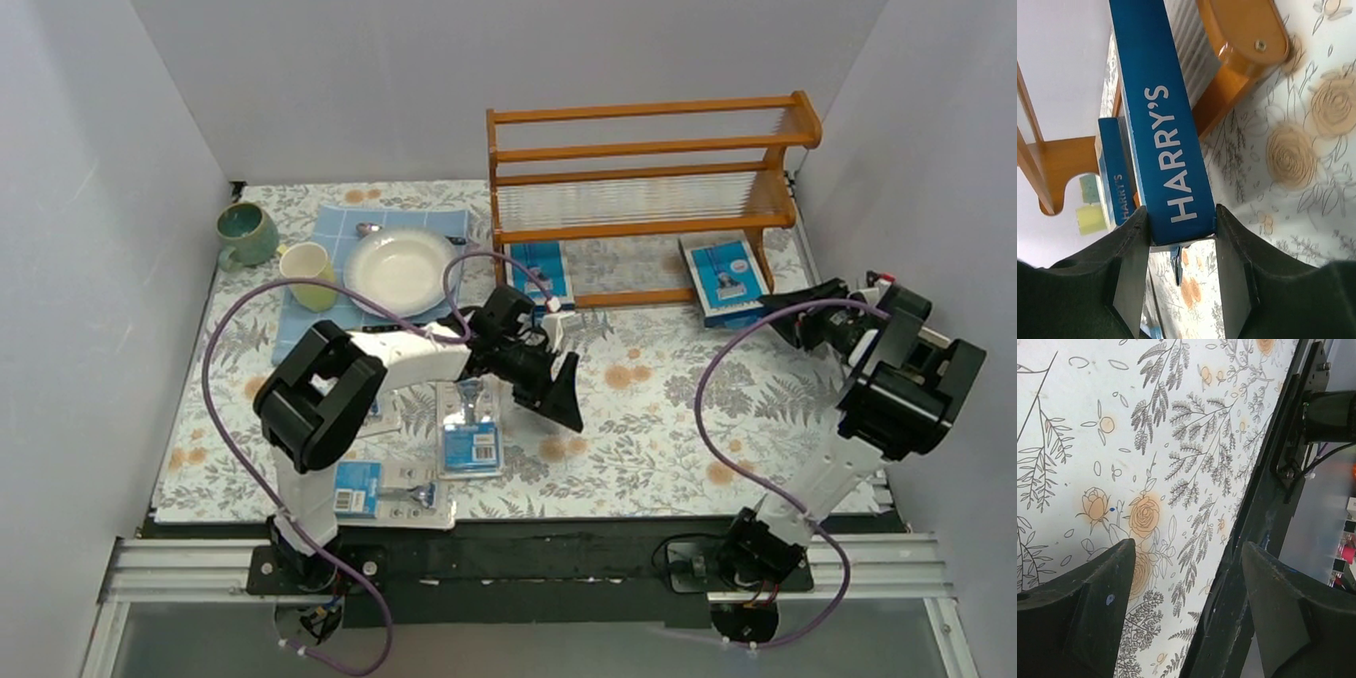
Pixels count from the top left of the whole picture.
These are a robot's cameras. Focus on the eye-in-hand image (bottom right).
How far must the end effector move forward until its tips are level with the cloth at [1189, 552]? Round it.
2 in
